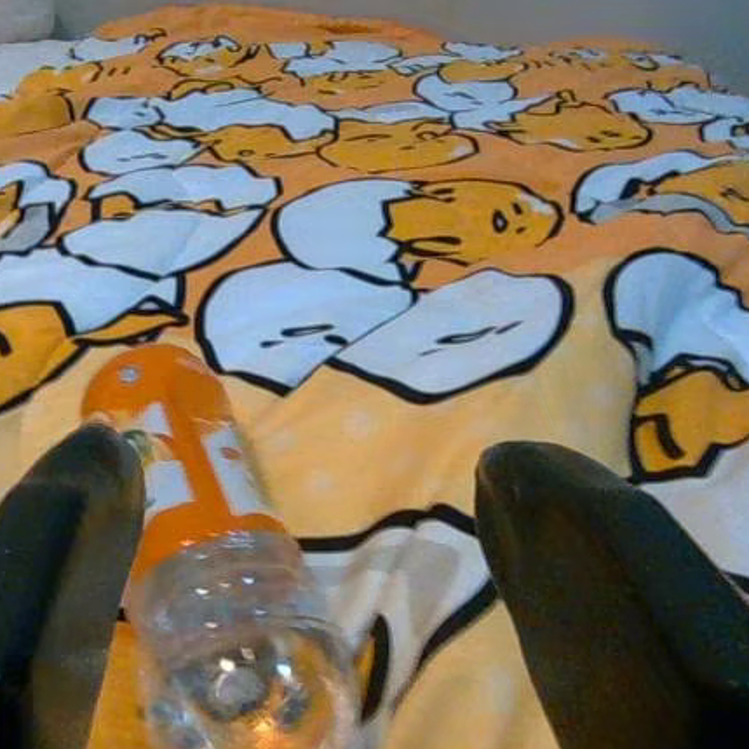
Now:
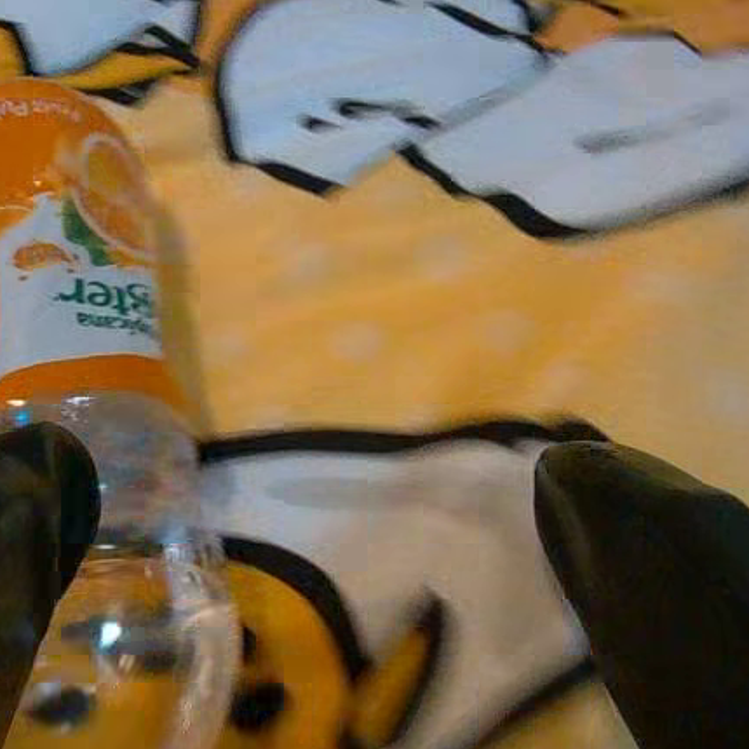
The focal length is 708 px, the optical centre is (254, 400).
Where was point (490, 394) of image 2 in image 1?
[393, 497]
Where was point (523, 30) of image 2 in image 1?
[398, 278]
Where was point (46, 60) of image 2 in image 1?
[80, 323]
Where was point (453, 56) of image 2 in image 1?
[354, 297]
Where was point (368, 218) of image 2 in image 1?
[307, 403]
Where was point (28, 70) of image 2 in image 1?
[70, 331]
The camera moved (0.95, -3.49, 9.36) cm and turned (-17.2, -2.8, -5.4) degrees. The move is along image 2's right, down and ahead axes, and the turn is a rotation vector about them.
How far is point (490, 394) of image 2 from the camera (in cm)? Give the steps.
Same point in image 1: (393, 497)
Lens distortion: small
With the camera's turn undone = (393, 497) rotated by (17.2, 2.8, 5.4) degrees = (430, 298)
Disparity in y = 298 - 394 = -96 px
Pixels from centre = 298 - 400 = -102 px
Depth = (focal length * move down - pixels from centre * move ahead) / disparity = (708 * (-3.49) - (-102) * 9.36) / (-96) = (-2470.92 - (-954.72)) / (-96) = -1516.2 / (-96) = 15.8 cm
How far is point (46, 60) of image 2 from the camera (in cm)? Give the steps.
Same point in image 1: (80, 323)
Lens distortion: small
With the camera's turn undone = (80, 323) rotated by (17.2, 2.8, 5.4) degrees = (122, 80)
Disparity in x = 122 - 46 = 76 px
Pixels from centre = 122 - 254 = -132 px
Depth = (focal length * move right - pixels from centre * move ahead) / disparity = (708 * 0.95 - (-132) * 9.36) / 76 = (672.6 - (-1235.52)) / 76 = 1908.12 / 76 = 25.1 cm
